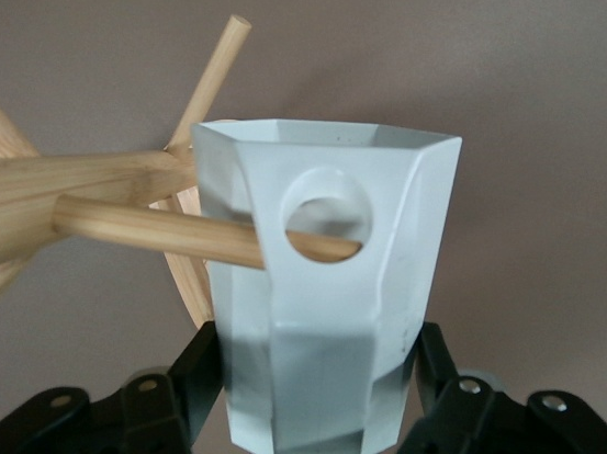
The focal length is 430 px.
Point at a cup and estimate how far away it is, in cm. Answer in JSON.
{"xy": [323, 311], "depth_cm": 11.0}
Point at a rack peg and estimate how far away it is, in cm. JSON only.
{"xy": [158, 231], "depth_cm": 10.3}
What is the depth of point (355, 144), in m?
0.174
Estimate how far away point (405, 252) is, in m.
0.115
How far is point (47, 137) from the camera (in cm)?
33.8
